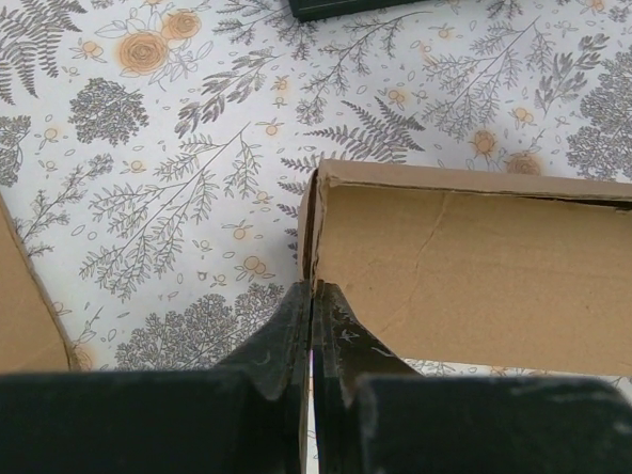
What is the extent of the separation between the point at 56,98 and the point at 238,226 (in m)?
0.180

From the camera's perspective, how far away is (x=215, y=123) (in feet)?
1.198

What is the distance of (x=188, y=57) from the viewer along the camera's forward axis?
379 millimetres

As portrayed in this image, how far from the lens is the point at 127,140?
1.174 ft

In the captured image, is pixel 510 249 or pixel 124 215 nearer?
pixel 510 249

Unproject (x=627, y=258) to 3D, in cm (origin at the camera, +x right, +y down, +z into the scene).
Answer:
(13.3, 0.9, 19.2)

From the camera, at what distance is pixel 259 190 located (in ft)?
1.158

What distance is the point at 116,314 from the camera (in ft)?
1.065

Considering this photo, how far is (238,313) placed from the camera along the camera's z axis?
0.329 metres

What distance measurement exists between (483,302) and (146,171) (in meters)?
0.268

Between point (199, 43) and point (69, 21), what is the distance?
0.356 ft

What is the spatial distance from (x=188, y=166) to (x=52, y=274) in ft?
0.407

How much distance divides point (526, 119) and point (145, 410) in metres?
0.412

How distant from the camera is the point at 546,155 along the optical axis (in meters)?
0.373

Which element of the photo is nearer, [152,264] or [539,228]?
[539,228]

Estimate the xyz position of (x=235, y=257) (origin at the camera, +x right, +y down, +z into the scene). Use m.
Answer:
(-0.059, 0.015, 0.339)

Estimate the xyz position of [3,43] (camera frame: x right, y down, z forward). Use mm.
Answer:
(-254, -157, 373)

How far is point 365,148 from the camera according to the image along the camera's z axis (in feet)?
1.200

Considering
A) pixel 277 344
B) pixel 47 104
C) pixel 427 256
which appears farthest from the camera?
pixel 47 104

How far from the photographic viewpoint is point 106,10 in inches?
15.19

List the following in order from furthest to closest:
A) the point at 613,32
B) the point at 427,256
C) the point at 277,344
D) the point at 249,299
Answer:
the point at 613,32 > the point at 249,299 > the point at 427,256 > the point at 277,344

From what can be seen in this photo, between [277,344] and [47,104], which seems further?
[47,104]

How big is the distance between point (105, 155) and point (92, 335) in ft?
0.445
